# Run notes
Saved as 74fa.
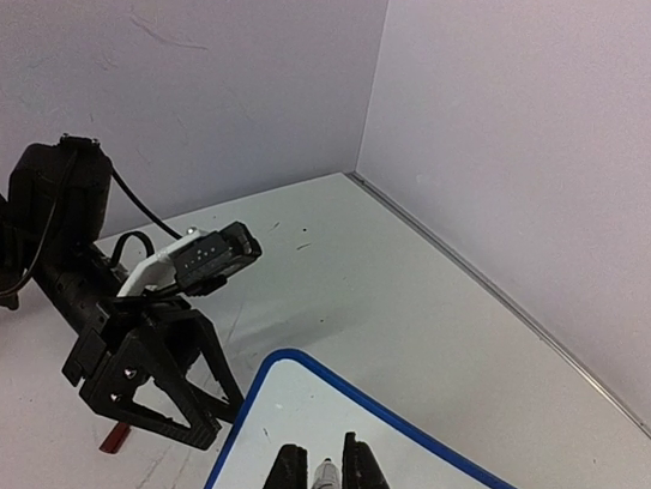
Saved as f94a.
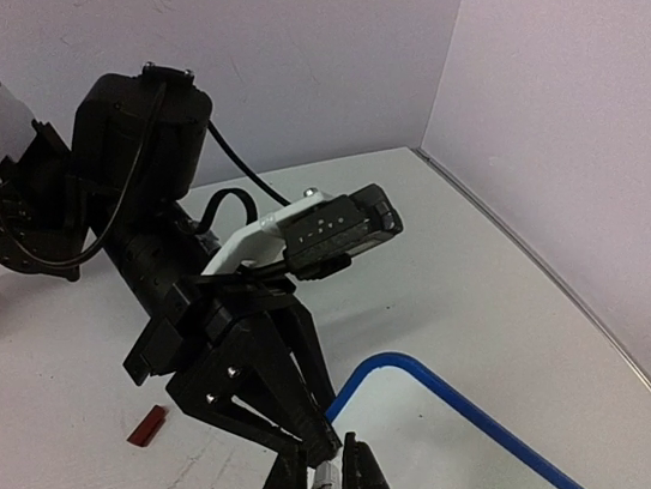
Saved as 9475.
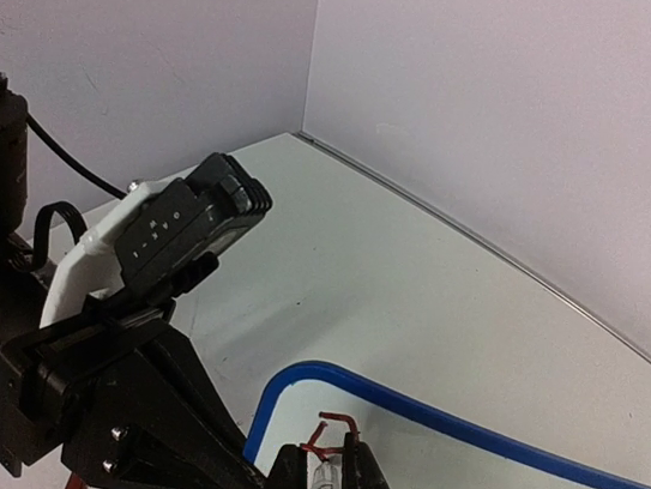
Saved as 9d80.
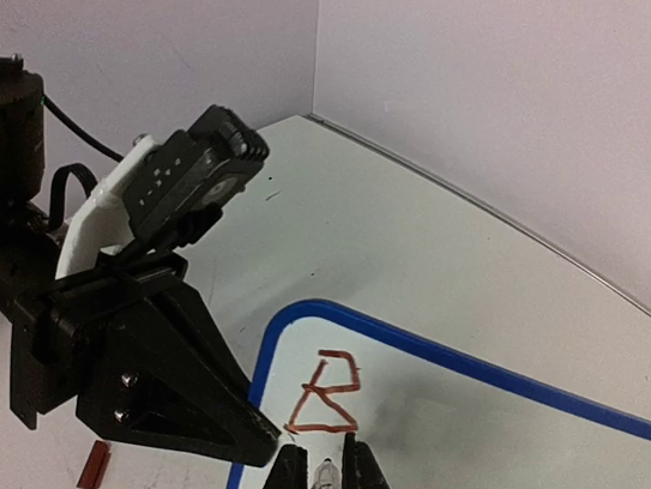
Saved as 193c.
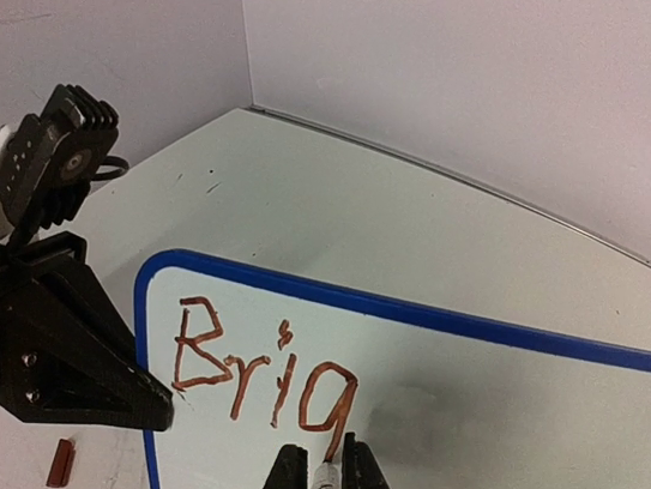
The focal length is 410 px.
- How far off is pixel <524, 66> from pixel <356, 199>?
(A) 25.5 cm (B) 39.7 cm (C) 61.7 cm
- (A) 25.5 cm
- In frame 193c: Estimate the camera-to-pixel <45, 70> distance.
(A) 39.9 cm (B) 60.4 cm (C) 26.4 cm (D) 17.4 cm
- (A) 39.9 cm
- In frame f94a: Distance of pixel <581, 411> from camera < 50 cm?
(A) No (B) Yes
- (B) Yes
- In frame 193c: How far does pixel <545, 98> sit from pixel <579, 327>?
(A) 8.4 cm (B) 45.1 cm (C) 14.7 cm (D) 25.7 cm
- (D) 25.7 cm
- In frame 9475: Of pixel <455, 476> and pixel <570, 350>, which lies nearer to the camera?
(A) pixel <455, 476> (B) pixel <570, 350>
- (A) pixel <455, 476>
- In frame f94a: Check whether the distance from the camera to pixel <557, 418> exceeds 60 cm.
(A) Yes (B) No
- (B) No
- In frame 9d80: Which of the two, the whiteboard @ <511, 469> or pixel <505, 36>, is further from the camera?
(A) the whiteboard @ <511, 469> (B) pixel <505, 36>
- (B) pixel <505, 36>
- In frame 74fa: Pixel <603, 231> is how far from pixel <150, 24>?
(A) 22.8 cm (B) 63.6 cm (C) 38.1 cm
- (B) 63.6 cm
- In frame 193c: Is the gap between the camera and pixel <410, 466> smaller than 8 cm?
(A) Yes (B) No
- (B) No
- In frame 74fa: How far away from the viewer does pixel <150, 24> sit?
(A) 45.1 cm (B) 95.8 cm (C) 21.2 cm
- (A) 45.1 cm
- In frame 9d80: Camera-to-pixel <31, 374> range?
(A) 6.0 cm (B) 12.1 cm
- (B) 12.1 cm
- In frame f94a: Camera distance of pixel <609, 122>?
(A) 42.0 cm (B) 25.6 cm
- (A) 42.0 cm
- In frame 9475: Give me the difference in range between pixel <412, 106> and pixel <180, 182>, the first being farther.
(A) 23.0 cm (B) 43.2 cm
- (B) 43.2 cm
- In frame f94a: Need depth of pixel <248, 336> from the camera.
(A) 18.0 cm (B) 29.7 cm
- (A) 18.0 cm
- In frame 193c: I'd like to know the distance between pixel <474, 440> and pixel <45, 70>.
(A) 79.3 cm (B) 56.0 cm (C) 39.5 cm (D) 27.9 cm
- (B) 56.0 cm
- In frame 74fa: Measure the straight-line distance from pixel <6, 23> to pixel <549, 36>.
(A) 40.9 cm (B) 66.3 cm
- (B) 66.3 cm
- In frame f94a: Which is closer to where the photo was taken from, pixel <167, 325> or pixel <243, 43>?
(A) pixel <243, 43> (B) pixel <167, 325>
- (B) pixel <167, 325>
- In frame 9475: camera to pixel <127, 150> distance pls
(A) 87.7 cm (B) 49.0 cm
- (B) 49.0 cm
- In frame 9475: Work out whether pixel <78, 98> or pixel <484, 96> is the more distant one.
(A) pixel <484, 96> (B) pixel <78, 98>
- (A) pixel <484, 96>
